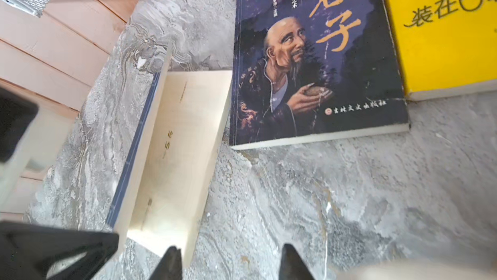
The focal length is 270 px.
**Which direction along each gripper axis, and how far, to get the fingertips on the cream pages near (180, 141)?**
2.4 inches left; 3.1 inches down; 7.5 inches forward

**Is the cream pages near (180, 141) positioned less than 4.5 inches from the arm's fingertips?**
no

